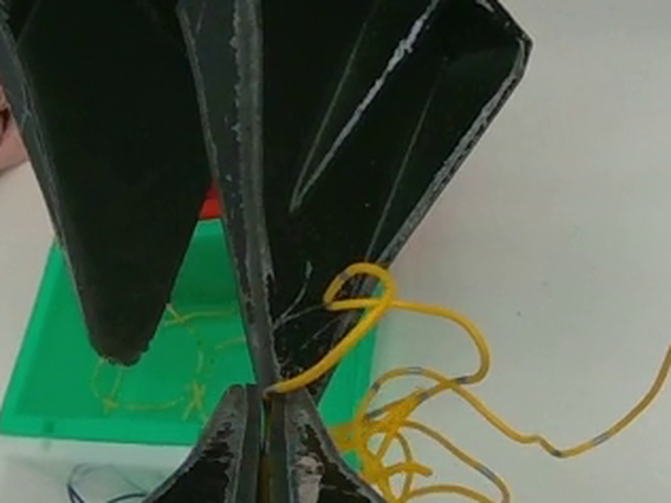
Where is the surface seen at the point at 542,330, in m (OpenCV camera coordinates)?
(0.103, 0.040, 0.467)

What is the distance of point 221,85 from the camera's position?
146mm

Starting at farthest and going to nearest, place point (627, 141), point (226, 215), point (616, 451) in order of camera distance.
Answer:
point (627, 141), point (616, 451), point (226, 215)

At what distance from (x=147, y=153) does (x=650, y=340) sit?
1.029ft

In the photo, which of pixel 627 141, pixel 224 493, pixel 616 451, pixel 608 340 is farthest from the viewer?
pixel 627 141

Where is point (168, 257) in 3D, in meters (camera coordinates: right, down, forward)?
(-0.039, 0.002, 0.213)

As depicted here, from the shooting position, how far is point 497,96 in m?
0.172

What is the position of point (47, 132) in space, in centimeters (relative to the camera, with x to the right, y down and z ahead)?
(-6.1, -2.5, 19.0)

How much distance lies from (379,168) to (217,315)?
37.7 cm

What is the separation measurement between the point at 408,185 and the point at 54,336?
0.362m

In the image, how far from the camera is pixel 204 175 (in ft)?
0.720

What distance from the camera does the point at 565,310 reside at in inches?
18.44

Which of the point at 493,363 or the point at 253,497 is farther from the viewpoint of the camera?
the point at 493,363

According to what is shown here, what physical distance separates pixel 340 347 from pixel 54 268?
1.216 feet

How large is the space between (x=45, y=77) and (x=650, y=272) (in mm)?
352

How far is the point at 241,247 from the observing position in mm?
153

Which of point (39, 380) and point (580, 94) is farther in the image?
point (580, 94)

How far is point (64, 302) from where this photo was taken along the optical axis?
0.498 m

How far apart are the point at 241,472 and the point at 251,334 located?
54 millimetres

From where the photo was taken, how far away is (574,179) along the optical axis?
503 mm

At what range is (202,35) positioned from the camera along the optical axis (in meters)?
0.145

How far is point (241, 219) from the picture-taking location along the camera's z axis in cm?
15.1

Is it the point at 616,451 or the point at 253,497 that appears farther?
the point at 616,451
